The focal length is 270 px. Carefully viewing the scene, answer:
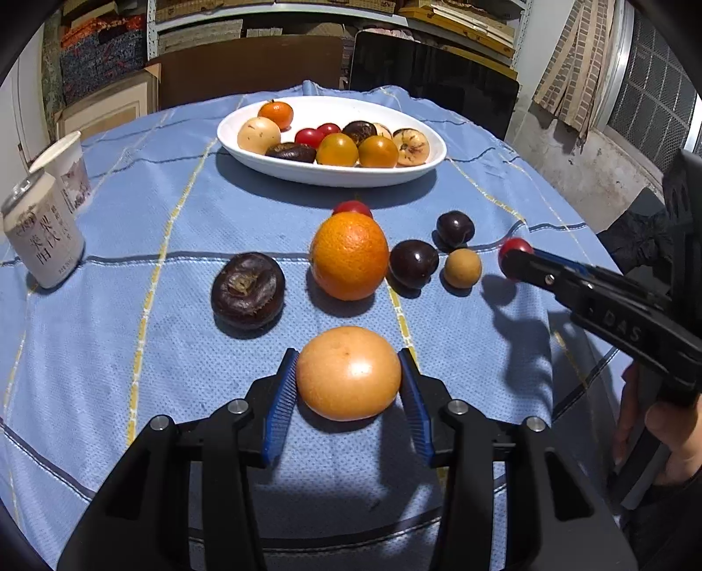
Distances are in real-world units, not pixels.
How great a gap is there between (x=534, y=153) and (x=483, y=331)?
165.0 centimetres

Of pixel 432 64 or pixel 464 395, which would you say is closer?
pixel 464 395

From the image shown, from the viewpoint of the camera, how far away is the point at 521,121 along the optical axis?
1.150 metres

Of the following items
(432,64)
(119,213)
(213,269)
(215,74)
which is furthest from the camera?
(432,64)

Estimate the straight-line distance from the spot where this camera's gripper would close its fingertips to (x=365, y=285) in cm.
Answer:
3.8

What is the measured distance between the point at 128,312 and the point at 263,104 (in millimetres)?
280

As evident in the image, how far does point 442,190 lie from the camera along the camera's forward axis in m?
0.260

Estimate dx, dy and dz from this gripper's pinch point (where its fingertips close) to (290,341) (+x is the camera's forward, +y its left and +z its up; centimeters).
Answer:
(0.8, 3.0, 0.7)

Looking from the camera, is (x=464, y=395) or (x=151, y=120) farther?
(x=151, y=120)

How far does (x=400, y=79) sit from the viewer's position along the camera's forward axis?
84.02 inches

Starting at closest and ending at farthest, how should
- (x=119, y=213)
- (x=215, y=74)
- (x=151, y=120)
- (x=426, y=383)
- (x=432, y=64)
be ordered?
1. (x=426, y=383)
2. (x=119, y=213)
3. (x=151, y=120)
4. (x=215, y=74)
5. (x=432, y=64)

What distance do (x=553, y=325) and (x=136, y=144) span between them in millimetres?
567

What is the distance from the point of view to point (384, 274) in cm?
14.1

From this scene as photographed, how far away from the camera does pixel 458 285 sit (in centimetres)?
17.1

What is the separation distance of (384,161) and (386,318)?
0.472 feet

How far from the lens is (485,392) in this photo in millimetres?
134

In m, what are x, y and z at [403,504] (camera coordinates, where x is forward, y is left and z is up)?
(0.094, -0.027, -0.100)

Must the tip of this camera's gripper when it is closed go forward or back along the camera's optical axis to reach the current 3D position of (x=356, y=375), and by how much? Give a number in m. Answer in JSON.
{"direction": "back", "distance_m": 0.035}

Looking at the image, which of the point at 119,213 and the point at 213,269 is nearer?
the point at 213,269

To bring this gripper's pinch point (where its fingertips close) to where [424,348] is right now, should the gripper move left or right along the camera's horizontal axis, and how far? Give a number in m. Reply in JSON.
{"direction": "right", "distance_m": 0.045}

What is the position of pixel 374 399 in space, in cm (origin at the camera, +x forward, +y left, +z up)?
(9.5, -1.0, -4.1)

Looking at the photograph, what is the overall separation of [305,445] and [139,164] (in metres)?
0.353

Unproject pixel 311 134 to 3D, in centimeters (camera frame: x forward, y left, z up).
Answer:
(23.1, 3.4, 15.1)

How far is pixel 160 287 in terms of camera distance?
0.145 m

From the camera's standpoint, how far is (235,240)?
176 millimetres

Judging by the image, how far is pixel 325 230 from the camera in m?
0.134

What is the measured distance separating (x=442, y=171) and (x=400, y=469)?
309 mm
